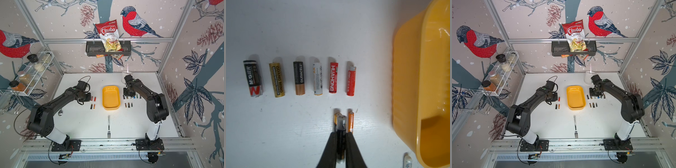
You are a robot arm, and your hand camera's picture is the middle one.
Relative to the camera, the black battery located at column 341, row 124 sits at a depth of 3.4 in.
Looking through the camera, point column 273, row 132 is about 6.3 in away.
The distance of the black battery located at column 341, row 124 from point column 273, row 132 is about 5.3 in.
Along the camera's viewing axis, point column 294, row 84 is 6.1 in out.
Going straight from point column 262, row 43 to point column 317, row 140 covers 6.8 in.
The camera's distance to point column 435, row 23 comes out to 7.0 in.
